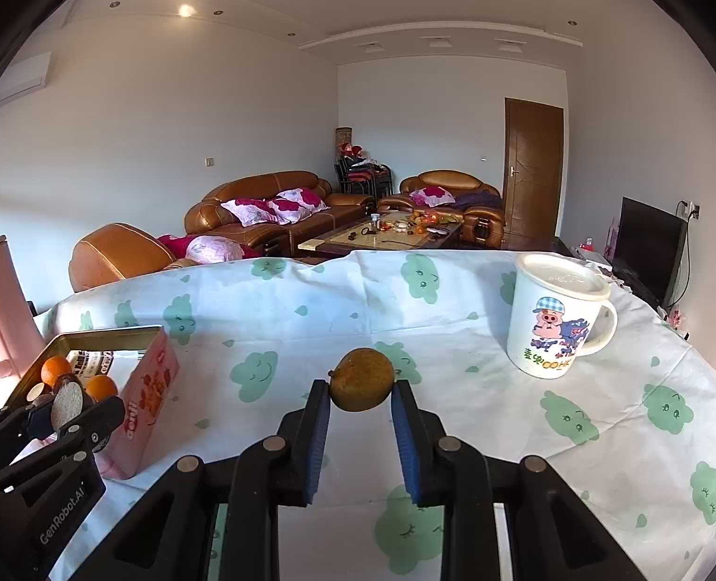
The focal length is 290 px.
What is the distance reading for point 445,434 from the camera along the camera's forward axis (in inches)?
3.10

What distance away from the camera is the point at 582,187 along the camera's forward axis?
8.434 feet

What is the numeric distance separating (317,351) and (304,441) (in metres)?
0.204

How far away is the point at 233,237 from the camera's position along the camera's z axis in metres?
1.958

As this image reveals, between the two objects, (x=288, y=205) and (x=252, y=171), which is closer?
(x=288, y=205)

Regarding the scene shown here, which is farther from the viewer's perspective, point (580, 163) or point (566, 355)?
point (580, 163)

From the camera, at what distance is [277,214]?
2.491m

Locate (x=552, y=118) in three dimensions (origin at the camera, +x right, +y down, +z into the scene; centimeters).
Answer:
(276.7, -255.2, 289.2)

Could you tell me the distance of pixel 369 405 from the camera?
0.110m

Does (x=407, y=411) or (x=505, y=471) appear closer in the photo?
(x=505, y=471)

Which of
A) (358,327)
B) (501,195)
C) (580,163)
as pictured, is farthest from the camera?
(501,195)

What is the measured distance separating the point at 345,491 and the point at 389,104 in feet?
15.585

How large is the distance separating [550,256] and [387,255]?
18.9 centimetres

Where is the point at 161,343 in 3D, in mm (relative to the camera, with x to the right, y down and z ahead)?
(-187, 46, 226)

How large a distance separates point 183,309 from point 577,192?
410.9cm

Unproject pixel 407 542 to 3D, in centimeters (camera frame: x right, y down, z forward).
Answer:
(2.7, 13.5, 10.9)

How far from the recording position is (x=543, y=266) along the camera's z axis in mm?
240

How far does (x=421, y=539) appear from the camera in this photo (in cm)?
11.0

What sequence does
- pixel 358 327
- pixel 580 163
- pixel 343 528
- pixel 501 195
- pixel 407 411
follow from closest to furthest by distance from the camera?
1. pixel 407 411
2. pixel 343 528
3. pixel 358 327
4. pixel 580 163
5. pixel 501 195

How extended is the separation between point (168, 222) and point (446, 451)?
2.830 meters

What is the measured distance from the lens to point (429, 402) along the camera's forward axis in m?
0.211

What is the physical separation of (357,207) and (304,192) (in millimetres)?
652

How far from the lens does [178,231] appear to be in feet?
7.551
